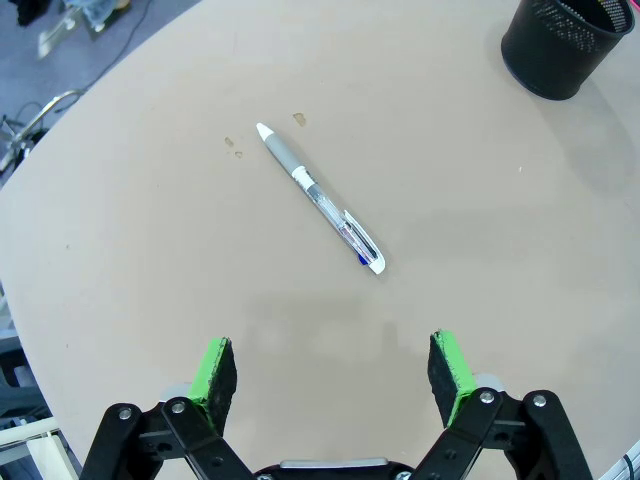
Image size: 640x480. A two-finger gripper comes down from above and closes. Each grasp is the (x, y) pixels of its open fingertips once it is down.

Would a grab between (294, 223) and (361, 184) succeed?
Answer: Yes

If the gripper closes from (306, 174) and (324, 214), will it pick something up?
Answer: No

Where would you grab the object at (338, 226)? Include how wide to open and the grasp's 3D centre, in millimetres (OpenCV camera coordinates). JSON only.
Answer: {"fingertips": [[297, 209], [333, 179]], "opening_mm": 33, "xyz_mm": [-3, -36, 252]}

